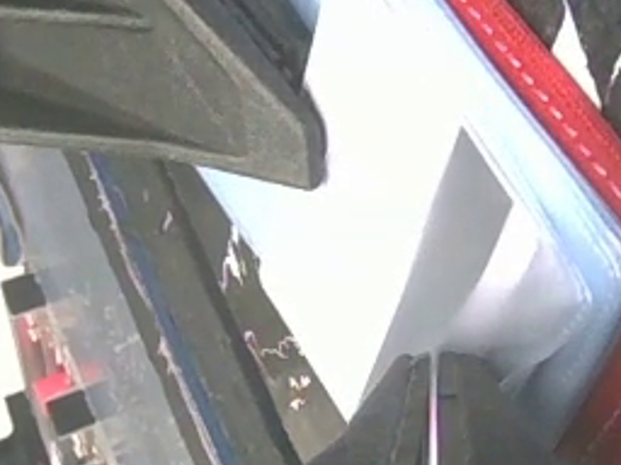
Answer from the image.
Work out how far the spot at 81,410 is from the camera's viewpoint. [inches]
Roughly 33.2 inches.
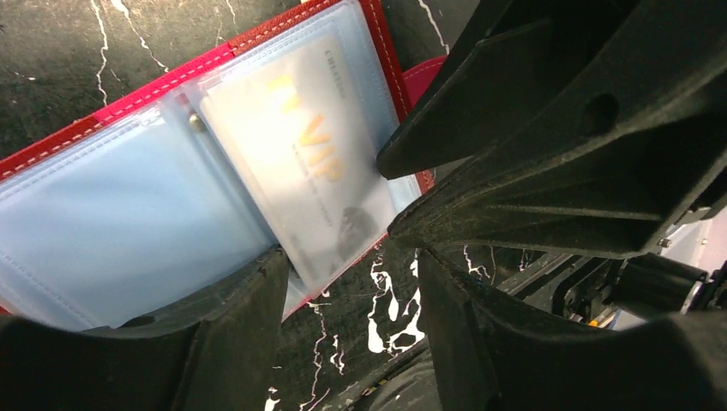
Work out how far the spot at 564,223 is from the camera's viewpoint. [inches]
Roughly 4.8 inches.
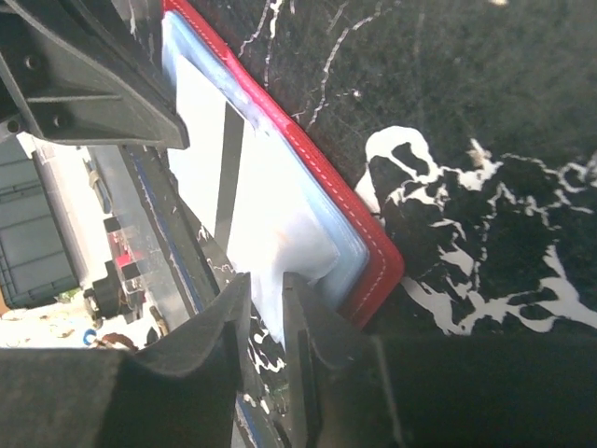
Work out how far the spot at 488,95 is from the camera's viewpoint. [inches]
Roughly 2.9 inches.
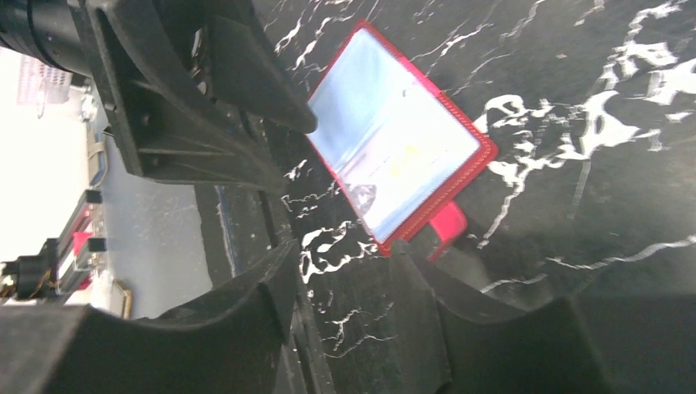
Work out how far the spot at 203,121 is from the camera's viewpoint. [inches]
Roughly 6.9 inches.
